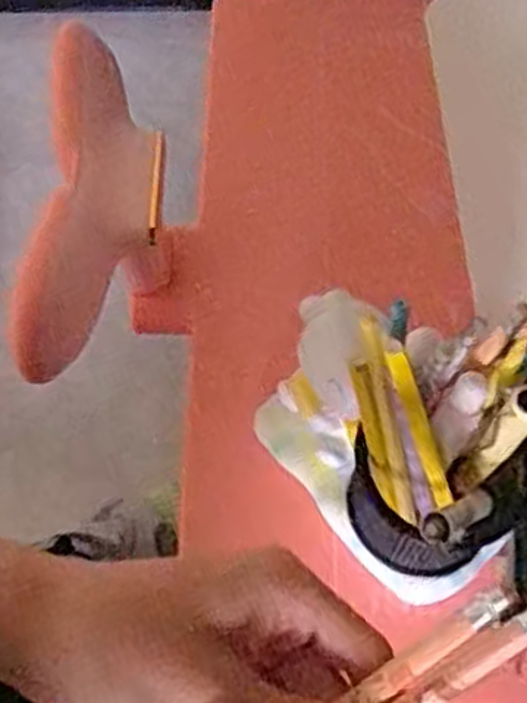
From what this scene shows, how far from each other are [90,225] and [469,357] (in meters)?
0.19

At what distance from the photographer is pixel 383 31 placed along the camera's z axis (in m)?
0.61

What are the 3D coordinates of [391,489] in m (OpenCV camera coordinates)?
(0.054, 0.057, 0.411)

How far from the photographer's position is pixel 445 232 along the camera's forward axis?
570 mm

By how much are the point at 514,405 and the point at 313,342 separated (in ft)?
0.41

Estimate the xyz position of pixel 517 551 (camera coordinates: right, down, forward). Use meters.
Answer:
(0.123, 0.094, 0.479)

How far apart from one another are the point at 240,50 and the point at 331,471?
0.32m

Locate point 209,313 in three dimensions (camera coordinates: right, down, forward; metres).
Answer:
(-0.037, -0.027, 0.607)

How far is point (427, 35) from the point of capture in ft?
2.00

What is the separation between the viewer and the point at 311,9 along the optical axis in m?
0.63

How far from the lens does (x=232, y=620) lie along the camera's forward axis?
10.75 inches

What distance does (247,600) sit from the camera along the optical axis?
276mm

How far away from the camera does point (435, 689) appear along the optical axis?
27.1 centimetres

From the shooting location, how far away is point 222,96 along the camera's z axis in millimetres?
632

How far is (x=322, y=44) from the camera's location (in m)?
0.62
